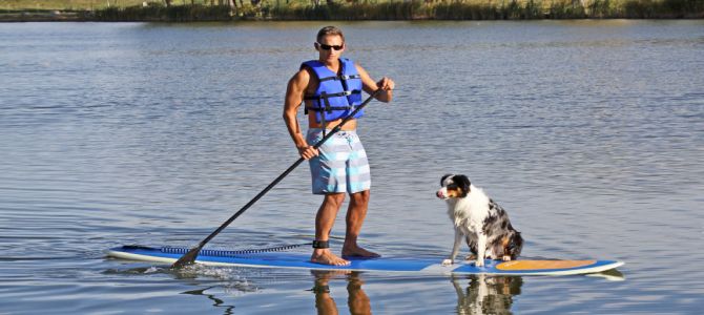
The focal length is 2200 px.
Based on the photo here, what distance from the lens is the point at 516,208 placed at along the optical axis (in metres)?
20.8

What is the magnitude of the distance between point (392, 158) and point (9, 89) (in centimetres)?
2663

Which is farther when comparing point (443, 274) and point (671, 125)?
point (671, 125)

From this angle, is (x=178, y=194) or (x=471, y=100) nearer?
(x=178, y=194)

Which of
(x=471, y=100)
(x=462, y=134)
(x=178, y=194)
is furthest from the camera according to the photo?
(x=471, y=100)

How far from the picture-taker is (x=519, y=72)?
54872 mm

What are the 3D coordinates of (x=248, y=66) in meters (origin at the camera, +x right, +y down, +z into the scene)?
(-3.10, -2.73, 66.10)

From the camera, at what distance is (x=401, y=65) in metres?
64.4

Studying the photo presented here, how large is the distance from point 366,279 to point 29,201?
7058 mm

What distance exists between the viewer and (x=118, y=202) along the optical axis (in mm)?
22263

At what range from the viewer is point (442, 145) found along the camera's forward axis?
2993cm

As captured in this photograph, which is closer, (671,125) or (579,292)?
(579,292)

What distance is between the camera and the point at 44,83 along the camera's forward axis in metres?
56.1

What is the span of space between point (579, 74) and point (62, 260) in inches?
1454

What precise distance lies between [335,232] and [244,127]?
1643 centimetres

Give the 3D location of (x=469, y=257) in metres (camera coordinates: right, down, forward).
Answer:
(0.86, 0.74, 16.25)

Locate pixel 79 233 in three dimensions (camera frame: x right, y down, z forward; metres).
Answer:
(-2.39, 0.67, 19.32)

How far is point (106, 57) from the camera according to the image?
3143 inches

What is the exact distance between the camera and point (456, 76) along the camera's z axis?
178 ft

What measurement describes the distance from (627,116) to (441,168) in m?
10.3

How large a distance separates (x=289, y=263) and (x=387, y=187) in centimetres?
673

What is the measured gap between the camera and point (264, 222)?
65.9ft

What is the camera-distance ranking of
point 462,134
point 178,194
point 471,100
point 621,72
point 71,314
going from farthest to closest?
point 621,72
point 471,100
point 462,134
point 178,194
point 71,314
